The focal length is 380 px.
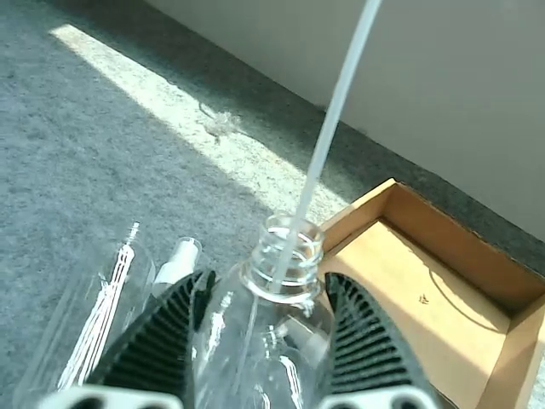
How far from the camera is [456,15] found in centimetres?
38.3

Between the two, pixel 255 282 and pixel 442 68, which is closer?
pixel 255 282

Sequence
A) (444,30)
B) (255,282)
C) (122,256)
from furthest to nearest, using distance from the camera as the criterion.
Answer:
(444,30)
(122,256)
(255,282)

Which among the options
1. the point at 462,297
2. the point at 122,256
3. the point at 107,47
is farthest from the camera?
the point at 107,47

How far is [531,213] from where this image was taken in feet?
1.372

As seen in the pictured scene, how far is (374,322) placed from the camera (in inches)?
3.79

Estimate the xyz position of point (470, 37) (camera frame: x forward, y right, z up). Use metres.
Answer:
(0.384, 0.188, 0.167)

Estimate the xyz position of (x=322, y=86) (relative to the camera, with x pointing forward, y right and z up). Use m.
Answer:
(0.498, 0.052, 0.154)

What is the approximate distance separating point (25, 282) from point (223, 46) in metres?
0.440

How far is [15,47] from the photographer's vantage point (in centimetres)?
40.3

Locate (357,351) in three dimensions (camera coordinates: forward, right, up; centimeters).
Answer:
(9.1, 1.8, -3.4)

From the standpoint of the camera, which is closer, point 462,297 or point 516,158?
point 462,297

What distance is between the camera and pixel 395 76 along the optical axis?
0.441m

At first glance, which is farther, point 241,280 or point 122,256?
point 122,256

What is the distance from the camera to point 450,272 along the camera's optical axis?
1.101ft

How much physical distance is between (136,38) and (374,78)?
0.309 m

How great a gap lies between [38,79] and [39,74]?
0.010 m

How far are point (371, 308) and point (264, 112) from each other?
0.385 meters

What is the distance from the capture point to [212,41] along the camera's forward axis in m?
0.567

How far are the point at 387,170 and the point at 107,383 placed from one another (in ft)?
1.320

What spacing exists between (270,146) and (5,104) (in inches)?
9.46

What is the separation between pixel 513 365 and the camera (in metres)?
0.250

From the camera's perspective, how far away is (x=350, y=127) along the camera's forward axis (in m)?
0.495
